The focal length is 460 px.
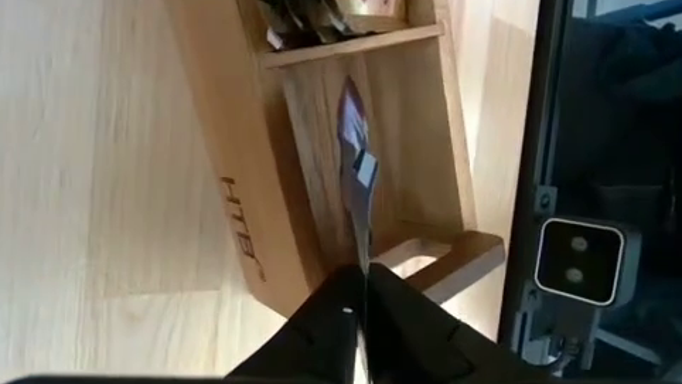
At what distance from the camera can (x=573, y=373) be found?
0.279m

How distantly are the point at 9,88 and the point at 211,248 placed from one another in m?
0.079

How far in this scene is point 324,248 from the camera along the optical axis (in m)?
0.129

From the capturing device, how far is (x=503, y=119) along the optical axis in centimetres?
26.4

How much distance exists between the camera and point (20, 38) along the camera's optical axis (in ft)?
0.403

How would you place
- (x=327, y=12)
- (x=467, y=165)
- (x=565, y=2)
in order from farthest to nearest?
(x=565, y=2), (x=467, y=165), (x=327, y=12)

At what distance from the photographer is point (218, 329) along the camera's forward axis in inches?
6.68

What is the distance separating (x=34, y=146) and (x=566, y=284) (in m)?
0.264

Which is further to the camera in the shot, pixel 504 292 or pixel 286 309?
pixel 504 292

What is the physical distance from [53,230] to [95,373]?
50 millimetres

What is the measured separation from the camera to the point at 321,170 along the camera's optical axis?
0.125 metres

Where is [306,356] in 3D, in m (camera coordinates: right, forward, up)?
(-0.005, 0.060, -0.022)

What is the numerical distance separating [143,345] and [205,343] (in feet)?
0.075

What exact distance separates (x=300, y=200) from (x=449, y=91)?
7.0 cm

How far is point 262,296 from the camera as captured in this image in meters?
0.165

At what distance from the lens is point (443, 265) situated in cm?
15.3

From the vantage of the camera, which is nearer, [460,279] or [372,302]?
[372,302]

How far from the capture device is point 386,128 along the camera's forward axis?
176 mm

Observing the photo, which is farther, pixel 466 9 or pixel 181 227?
pixel 466 9

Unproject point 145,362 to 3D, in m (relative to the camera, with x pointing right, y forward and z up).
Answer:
(-0.068, 0.153, -0.059)

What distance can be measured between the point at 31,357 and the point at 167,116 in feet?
0.280

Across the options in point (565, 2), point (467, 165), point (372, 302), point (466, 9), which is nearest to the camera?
point (372, 302)

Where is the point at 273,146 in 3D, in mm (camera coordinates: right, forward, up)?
(-18, 121, 12)
